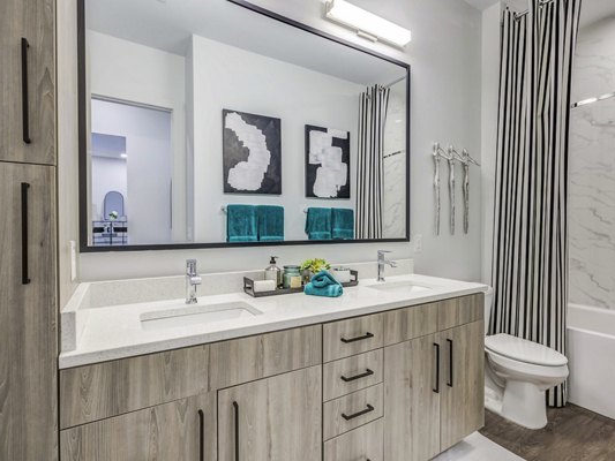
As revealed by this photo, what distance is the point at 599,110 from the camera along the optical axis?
2.61m

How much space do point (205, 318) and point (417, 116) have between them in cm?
179

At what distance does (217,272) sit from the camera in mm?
1589

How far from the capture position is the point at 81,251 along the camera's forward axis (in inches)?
51.8

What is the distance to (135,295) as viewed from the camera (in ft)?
4.52

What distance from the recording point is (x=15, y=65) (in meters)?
0.79

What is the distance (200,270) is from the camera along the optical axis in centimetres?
156

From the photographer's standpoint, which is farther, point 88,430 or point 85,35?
point 85,35

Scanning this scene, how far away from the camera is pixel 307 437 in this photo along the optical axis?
1176 mm

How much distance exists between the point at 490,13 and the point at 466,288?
2192 mm

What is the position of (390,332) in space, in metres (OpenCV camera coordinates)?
(0.33, 0.40, 1.39)

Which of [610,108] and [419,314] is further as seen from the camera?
[610,108]

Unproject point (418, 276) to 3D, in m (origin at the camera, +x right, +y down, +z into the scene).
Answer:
(0.67, 0.28, 2.13)

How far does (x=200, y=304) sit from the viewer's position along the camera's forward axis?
137 cm

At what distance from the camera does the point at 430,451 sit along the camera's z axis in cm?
155

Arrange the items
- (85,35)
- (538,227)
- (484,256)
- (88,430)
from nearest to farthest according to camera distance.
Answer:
(88,430), (85,35), (538,227), (484,256)

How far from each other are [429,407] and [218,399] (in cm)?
99

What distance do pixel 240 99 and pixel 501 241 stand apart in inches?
79.1

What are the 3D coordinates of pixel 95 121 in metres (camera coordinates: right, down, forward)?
(-0.80, -0.41, 1.35)

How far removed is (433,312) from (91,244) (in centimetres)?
140

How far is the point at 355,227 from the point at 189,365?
4.09 feet

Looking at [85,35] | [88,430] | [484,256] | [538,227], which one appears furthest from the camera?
[484,256]

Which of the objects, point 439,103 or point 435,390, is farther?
point 439,103
